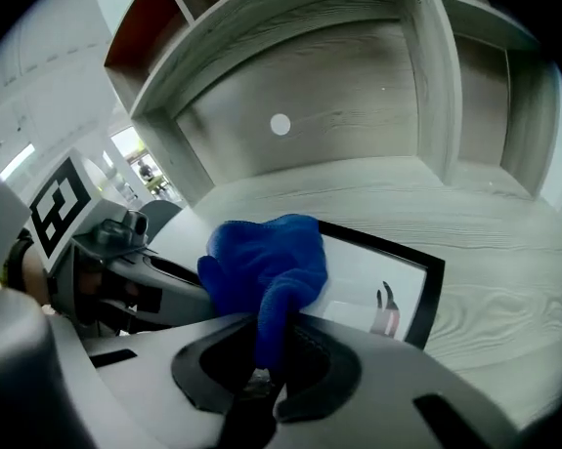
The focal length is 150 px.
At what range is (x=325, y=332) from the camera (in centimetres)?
6.7

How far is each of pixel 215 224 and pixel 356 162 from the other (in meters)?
0.33

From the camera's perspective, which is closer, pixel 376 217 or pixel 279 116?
pixel 376 217

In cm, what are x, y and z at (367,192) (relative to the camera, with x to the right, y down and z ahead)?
(13.3, -5.0, 21.2)

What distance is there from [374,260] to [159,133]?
0.57 metres

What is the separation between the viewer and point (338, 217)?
0.19 m

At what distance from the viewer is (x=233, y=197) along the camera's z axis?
1.213ft

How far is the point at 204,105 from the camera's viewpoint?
31.4 centimetres

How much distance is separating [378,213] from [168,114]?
23.58 inches

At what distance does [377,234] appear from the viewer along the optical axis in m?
0.15

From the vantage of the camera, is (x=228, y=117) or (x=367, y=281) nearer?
(x=367, y=281)

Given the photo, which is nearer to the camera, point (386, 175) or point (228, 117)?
point (386, 175)

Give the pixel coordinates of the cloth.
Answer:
(267, 262)

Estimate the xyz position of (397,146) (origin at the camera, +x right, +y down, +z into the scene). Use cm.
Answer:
(25.1, -17.0, 25.7)

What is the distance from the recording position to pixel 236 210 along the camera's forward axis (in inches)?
12.17

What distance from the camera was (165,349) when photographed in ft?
0.13

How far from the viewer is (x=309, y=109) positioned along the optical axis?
0.902ft

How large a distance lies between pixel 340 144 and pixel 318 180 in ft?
0.37
